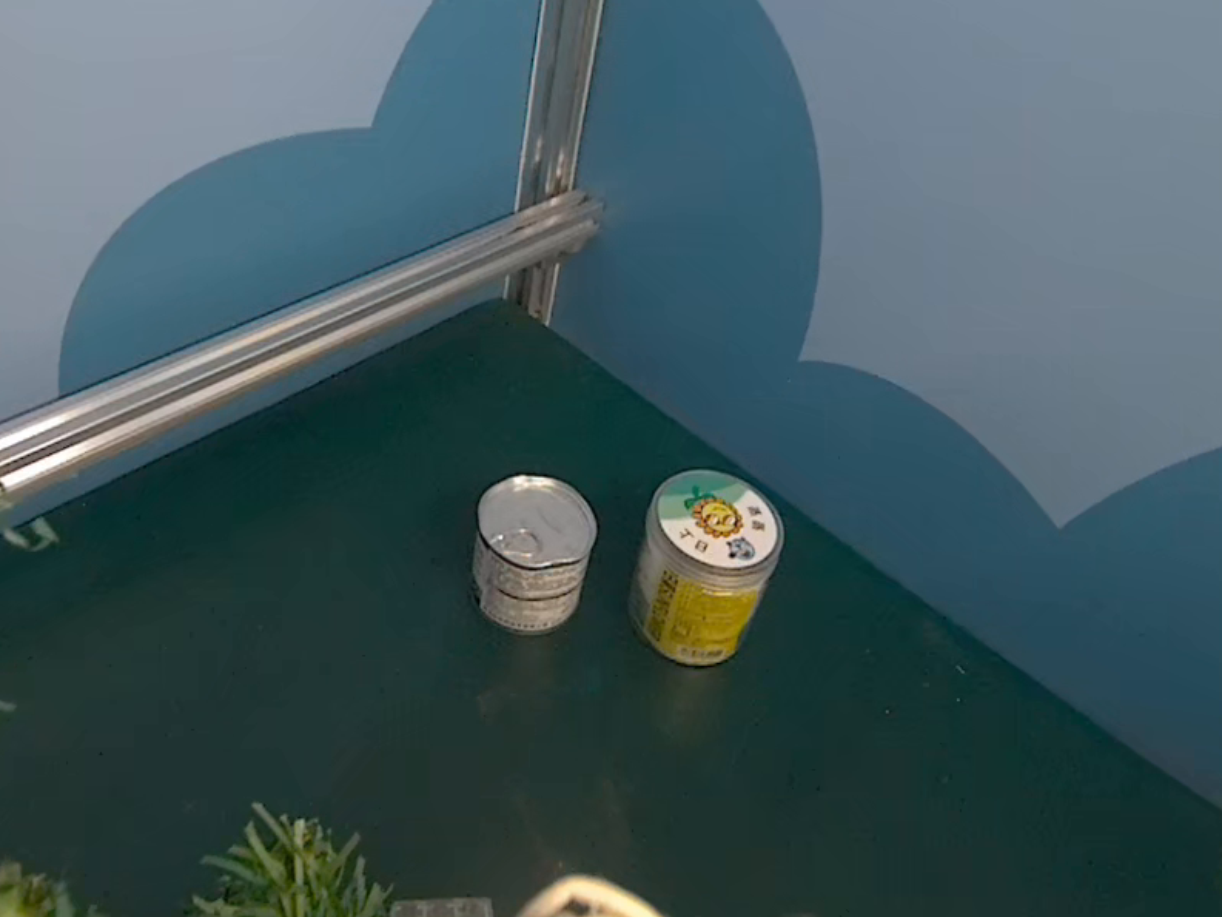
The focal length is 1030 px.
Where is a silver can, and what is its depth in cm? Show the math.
Location: (532, 518)
Edges: (476, 549), (587, 560)
Span in the image = √((587 - 476)² + (560 - 549)²) = 112 px
Actual span ≈ 6.8 cm
Depth = focal length × actual span / span in the image = 1030 × 6.8 / 112 = 62.5 cm
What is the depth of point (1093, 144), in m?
0.577
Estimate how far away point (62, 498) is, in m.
0.649
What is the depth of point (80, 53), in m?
0.544
